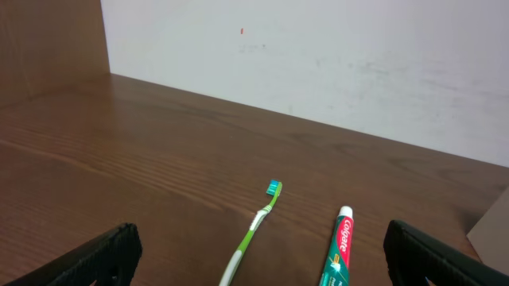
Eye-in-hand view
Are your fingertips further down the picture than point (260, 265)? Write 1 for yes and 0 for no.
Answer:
0.
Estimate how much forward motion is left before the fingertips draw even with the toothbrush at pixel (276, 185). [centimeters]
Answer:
Moving straight along its axis, the tool tip reaches the level of the toothbrush at pixel (276, 185) after 24.3 cm.
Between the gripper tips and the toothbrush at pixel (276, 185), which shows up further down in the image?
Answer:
In the image, the gripper tips appear further down.
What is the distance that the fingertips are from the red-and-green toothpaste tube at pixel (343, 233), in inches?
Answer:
The distance from the fingertips to the red-and-green toothpaste tube at pixel (343, 233) is 9.5 in.
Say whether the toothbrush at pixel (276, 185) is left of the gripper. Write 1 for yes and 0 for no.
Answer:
0
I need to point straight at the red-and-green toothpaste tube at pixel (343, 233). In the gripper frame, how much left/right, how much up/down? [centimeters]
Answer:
To line the gripper up with the red-and-green toothpaste tube at pixel (343, 233) in its own frame, it should move 10.2 cm to the right and 15.6 cm down.
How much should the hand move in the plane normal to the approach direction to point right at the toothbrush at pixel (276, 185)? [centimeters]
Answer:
To line the gripper up with the toothbrush at pixel (276, 185) in its own frame, it should move 2.8 cm to the right and 15.0 cm down.
